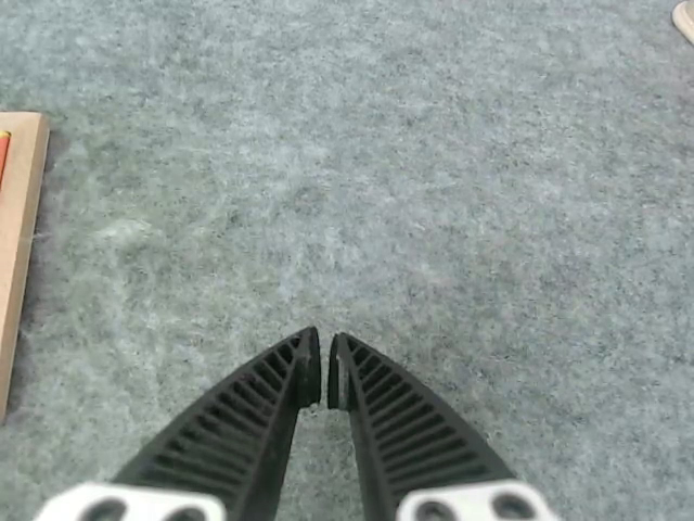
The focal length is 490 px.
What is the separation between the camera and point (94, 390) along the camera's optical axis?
160 mm

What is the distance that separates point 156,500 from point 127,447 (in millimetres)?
95

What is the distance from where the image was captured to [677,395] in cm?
18.4

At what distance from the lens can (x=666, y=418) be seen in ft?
0.589

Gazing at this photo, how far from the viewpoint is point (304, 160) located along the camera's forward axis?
20.8cm

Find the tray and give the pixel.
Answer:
[16,250]

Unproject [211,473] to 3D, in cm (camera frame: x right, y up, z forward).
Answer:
(-2.2, -3.7, 8.3)

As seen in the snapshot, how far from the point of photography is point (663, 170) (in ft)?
0.749

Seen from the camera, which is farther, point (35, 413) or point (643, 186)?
point (643, 186)

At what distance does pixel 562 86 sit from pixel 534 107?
23 mm

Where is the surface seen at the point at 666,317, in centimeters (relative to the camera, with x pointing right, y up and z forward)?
(13.0, -2.5, 19.7)

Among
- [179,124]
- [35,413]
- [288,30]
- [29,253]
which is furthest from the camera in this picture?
[288,30]

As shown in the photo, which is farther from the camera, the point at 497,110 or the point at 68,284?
the point at 497,110

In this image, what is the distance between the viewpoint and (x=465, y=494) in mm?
74

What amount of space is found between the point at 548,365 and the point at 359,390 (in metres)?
0.107

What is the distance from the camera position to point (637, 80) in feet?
0.826

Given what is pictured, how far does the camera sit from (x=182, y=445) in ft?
0.290

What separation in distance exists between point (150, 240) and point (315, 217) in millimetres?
63
